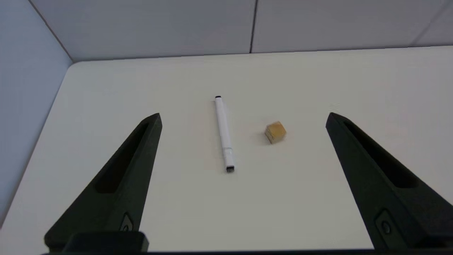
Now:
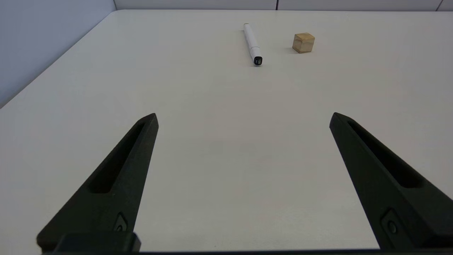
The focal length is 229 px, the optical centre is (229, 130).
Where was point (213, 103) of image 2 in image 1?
[191, 242]
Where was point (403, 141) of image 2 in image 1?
out of view
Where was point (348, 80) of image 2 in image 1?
[314, 189]
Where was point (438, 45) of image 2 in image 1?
[403, 116]
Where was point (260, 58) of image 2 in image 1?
[232, 167]
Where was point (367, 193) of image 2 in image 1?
on the gripper
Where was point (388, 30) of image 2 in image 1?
[361, 90]
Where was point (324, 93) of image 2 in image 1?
[291, 215]
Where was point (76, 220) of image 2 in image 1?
on the gripper
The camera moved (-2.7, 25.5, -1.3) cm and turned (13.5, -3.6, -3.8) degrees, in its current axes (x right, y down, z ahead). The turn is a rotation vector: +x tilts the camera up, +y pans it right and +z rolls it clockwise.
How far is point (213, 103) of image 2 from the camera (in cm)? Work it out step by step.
In image 1: (191, 242)
Lens distortion: small
With the camera's turn undone = (191, 242) rotated by (-13.5, 3.6, 3.8) degrees = (190, 314)
Parallax in y = 314 − 103 = 211 px
Pixels from centre = 314 − 130 = 184 px
Depth = (focal length × move down − pixels from centre × move ahead) ÷ parallax = (229 × 25.5 − 184 × (-1.3)) ÷ 211 = (5839.5 − (-239.2)) ÷ 211 = 6078.7 ÷ 211 = 28.8 cm
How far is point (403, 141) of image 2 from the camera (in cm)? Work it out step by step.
In image 1: out of view, so can't triangulate
Depth ≈ 24.1 cm
